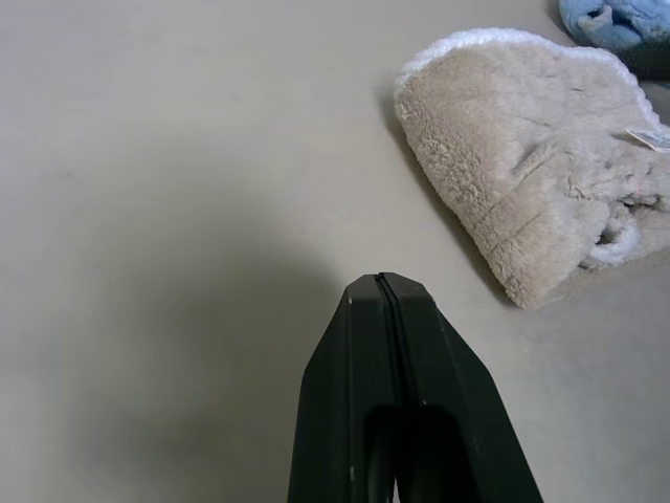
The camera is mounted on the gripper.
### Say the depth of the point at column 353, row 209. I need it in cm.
16.0

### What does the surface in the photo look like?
It is a plain, smooth, pale grey-beige surface.

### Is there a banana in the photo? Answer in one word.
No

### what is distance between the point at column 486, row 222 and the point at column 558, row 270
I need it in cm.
2.9

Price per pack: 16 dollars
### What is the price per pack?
The price per pack is 16 dollars.

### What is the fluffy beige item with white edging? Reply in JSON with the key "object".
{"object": "towel"}

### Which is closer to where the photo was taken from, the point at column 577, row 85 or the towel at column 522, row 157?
towel at column 522, row 157

